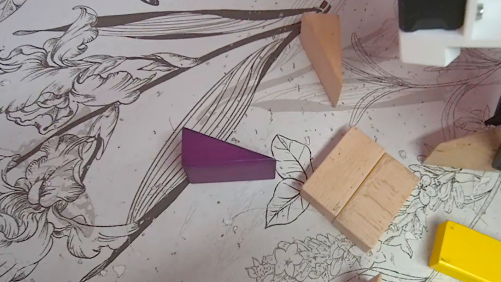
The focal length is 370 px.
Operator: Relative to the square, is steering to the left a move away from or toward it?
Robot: away from
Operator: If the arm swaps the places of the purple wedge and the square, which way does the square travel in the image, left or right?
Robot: left
